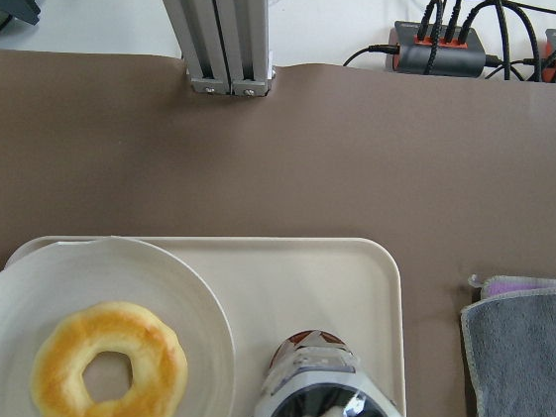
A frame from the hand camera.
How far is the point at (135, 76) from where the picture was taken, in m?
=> 0.397 metres
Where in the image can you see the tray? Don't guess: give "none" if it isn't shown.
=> (323, 278)
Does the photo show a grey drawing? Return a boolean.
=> false
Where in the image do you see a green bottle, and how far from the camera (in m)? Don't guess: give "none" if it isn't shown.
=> none
